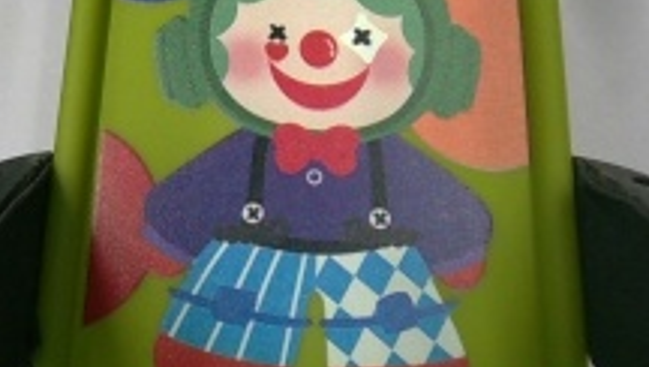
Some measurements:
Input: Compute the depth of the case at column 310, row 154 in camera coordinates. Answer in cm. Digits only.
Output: 9.3
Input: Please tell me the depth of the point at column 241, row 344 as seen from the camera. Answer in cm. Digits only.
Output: 8.8
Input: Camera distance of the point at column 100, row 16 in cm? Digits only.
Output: 9.2
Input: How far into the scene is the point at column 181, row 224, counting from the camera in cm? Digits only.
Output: 9.0
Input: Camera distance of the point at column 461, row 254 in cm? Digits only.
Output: 9.3
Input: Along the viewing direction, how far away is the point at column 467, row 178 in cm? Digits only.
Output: 9.5
